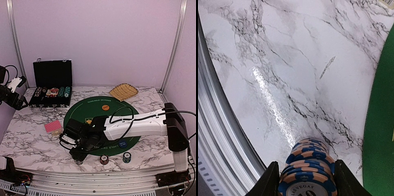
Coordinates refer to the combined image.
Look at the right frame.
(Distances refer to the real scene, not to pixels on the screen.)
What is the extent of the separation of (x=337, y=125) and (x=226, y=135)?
0.14 meters

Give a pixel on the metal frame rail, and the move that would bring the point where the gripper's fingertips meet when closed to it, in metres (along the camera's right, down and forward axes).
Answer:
[215, 135], offset (-0.121, 0.001, 0.078)

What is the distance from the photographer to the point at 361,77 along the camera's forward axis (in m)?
0.14

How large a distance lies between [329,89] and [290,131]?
62 mm

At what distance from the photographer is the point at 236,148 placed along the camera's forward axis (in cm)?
16.7

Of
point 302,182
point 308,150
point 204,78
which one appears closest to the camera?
point 302,182

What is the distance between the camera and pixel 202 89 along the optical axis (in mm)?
171

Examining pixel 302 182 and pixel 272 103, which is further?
pixel 272 103

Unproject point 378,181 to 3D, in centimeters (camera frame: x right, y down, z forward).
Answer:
(10.2, 10.6, 13.5)

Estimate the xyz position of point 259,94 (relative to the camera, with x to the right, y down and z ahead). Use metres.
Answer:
(-0.041, -0.004, 0.155)

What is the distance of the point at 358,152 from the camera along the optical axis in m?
0.14

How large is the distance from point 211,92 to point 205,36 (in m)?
0.09

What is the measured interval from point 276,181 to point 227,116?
0.379 feet

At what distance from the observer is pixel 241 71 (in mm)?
158

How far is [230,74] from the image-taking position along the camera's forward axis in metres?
0.16

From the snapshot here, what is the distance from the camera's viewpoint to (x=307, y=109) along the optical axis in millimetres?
147

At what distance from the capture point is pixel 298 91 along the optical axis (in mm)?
148
